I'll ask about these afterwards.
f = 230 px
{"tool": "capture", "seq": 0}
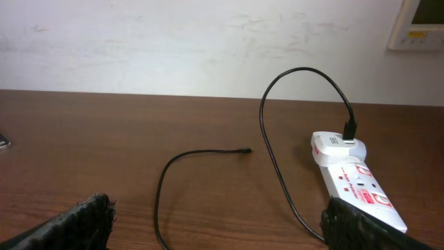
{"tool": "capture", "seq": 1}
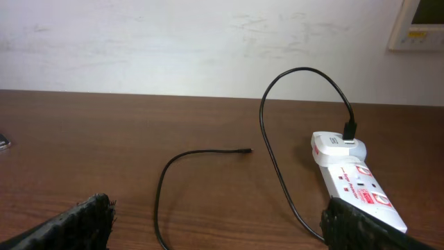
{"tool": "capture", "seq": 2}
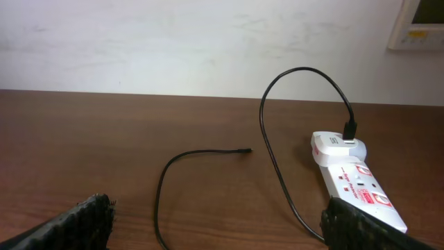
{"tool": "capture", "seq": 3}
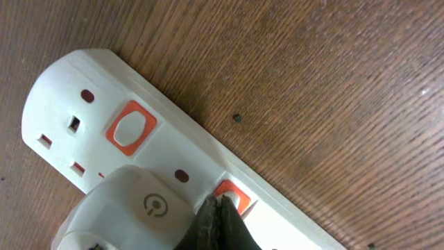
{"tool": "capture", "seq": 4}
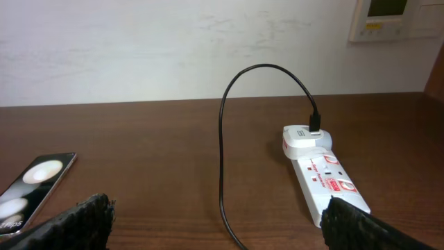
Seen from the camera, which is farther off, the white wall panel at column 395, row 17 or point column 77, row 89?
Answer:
point column 77, row 89
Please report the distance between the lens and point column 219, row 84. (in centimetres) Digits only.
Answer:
62.0
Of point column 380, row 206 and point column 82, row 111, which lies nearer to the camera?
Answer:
point column 380, row 206
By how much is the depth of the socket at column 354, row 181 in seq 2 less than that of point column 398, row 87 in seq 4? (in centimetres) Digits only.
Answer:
30.6
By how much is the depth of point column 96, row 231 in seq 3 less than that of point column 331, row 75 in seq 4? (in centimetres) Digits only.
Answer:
53.3
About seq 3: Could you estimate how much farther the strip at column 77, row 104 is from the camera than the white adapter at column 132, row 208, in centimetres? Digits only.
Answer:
2.6
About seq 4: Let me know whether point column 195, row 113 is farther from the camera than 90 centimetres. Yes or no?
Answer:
no
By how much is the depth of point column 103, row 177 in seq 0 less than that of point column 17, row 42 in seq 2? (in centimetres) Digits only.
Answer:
24.5
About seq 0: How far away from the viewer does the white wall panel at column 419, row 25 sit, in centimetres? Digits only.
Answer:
48.5
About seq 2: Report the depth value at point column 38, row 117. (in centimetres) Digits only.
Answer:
53.4
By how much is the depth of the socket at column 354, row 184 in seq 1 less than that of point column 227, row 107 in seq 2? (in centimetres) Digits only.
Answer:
27.4
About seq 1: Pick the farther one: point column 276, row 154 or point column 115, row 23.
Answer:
point column 115, row 23
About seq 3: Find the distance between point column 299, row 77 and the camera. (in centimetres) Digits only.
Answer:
10.1
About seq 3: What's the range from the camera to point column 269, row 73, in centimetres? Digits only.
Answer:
10.4
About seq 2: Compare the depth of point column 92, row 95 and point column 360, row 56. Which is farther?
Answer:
point column 92, row 95
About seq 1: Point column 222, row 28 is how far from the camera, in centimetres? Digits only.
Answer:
54.9
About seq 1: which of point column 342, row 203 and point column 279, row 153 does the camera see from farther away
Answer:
point column 279, row 153
